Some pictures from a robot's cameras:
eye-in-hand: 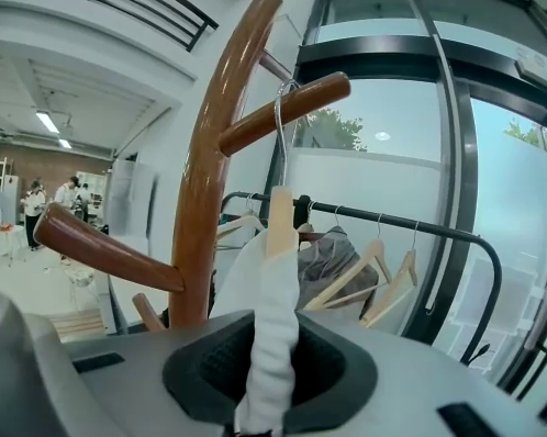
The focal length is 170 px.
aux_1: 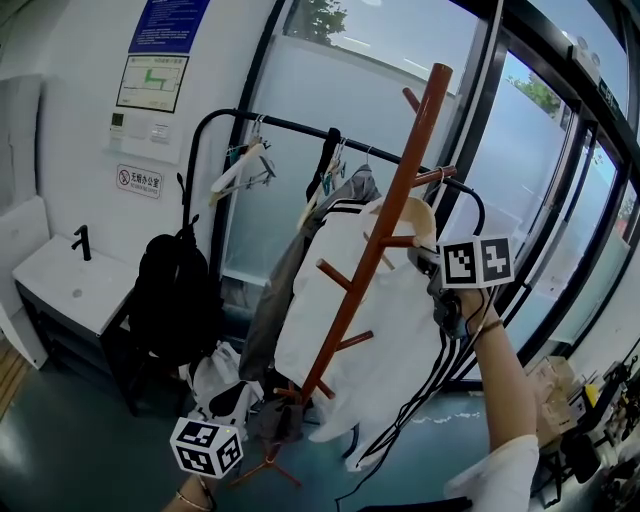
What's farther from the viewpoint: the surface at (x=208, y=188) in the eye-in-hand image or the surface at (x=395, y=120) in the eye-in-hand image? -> surface at (x=395, y=120) in the eye-in-hand image
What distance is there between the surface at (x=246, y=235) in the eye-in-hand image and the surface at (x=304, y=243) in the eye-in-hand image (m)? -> 0.535
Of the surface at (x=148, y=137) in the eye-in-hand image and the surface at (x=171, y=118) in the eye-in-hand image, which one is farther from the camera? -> surface at (x=148, y=137) in the eye-in-hand image
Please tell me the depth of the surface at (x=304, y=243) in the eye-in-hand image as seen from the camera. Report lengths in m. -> 0.494
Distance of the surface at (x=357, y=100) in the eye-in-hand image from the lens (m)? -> 0.854
